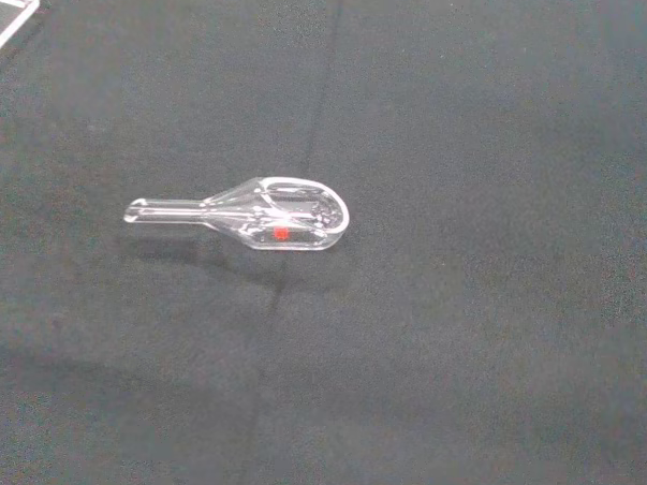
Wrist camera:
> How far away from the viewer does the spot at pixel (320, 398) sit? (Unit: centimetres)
approximately 28.3 centimetres
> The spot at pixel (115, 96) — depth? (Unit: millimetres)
approximately 379 millimetres
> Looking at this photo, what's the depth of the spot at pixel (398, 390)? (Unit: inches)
approximately 11.5 inches
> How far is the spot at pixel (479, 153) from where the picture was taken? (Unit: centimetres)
approximately 40.3 centimetres
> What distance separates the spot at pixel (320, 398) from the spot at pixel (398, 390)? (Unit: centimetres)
approximately 3.6 centimetres
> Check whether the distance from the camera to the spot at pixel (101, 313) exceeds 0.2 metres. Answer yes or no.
yes
